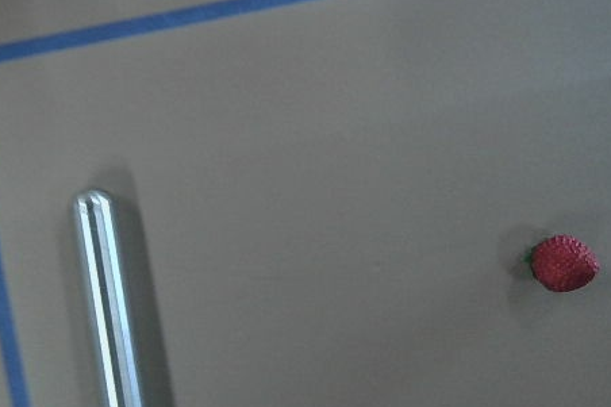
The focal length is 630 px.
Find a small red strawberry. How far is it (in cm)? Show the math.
Pixel: (565, 264)
Endpoints: (551, 238), (576, 289)
Span in the image = sqrt((576 - 551)^2 + (289 - 238)^2) = 57 px
Physical span ≈ 2.9 cm
Distance = focal length * physical span / span in the image = 630 * 2.9 / 57 = 32.1 cm
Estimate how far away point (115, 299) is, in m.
0.331
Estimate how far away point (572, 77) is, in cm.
35.7
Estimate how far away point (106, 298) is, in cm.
33.0
